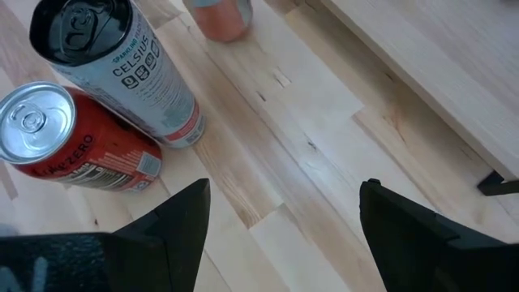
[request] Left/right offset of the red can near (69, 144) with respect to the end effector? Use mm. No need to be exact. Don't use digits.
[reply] left by one hundred thirty-one millimetres
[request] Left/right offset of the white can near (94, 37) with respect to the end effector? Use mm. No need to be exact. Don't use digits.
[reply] left by one hundred two millimetres
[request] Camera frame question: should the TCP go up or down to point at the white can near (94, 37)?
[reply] up
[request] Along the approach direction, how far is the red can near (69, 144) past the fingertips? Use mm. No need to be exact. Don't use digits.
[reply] fifty-four millimetres
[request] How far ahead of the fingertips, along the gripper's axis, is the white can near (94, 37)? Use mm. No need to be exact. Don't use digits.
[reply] fifty-five millimetres
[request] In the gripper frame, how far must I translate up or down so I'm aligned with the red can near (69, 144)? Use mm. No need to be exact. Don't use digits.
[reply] up by two millimetres
